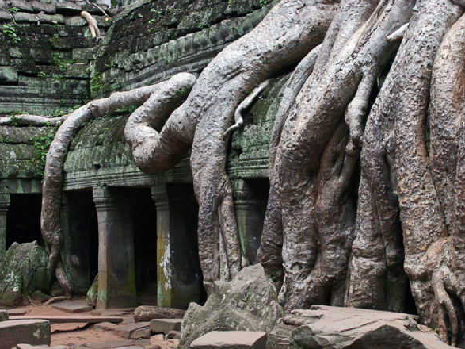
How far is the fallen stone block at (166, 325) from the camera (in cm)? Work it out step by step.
Endpoints: (149, 326), (180, 325)
True size ~ 31.5 cm
Size in the image = sqrt((180 - 149)**2 + (326 - 325)**2) = 31 px
Focal length ~ 740 px
Distance from the camera = focal length * true size / size in the image = 740 * 31.5 / 31 = 751.9 cm
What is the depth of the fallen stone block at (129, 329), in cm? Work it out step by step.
Endpoints: (113, 331), (149, 329)
True size ~ 37.2 cm
Size in the image = sqrt((149 - 113)**2 + (331 - 329)**2) = 36 px
Distance from the camera = focal length * true size / size in the image = 740 * 37.2 / 36 = 764.7 cm
